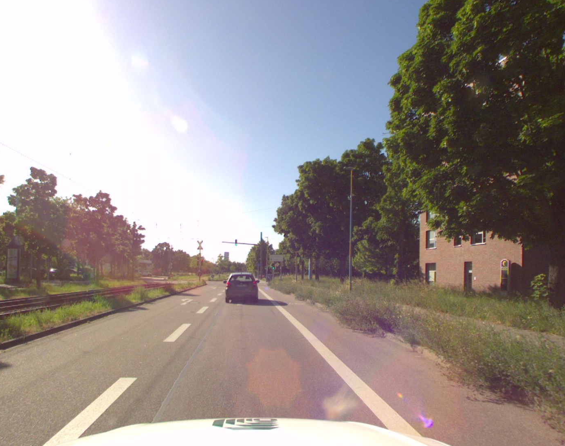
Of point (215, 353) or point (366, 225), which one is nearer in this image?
point (215, 353)

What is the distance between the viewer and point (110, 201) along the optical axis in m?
38.3

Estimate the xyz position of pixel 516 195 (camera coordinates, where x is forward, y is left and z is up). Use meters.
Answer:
(14.15, -7.59, 0.81)

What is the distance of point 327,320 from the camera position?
1207cm

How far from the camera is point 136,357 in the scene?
21.4 ft

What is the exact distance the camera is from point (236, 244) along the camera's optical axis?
5252 cm

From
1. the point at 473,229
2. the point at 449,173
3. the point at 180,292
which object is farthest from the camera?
the point at 180,292

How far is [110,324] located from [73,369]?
5.32 m

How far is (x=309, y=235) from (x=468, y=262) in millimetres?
18130

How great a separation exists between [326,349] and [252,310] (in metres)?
7.84

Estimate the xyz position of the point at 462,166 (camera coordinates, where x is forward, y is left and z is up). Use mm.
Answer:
(11180, -4610, 1404)

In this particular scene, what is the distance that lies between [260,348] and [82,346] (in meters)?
3.67

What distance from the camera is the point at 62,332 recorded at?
9148 millimetres

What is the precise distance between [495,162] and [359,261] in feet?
151

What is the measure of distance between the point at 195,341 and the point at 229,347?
1.02 meters

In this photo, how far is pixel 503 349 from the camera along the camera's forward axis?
201 inches

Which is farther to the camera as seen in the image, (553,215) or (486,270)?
(486,270)

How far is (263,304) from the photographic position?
60.5ft

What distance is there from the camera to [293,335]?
925 cm

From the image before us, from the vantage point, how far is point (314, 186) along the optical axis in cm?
3197

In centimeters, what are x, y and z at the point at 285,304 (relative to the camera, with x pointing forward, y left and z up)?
(1789, -6, -374)

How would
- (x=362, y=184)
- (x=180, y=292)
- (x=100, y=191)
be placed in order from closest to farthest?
(x=180, y=292), (x=362, y=184), (x=100, y=191)

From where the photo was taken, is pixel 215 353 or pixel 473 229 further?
pixel 473 229
